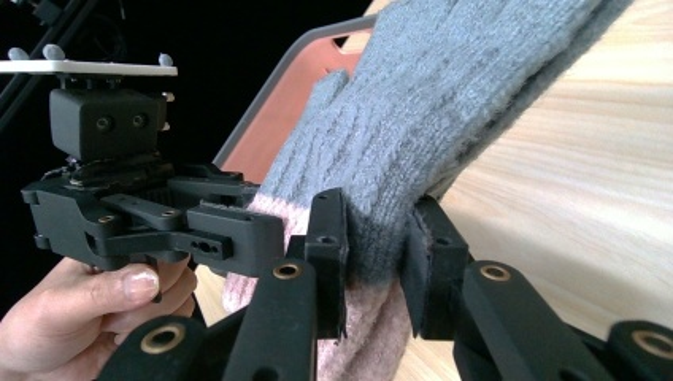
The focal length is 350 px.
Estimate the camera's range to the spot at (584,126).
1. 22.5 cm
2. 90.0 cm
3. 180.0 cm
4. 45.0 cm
1
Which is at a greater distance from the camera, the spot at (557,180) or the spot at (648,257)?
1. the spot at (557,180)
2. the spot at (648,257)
1
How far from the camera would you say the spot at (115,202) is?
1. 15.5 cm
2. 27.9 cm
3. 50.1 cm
1
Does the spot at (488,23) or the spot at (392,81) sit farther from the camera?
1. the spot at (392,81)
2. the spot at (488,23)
1
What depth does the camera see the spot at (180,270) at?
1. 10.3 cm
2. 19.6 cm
2
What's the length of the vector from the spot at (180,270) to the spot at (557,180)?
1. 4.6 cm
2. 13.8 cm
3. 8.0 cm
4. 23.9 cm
4
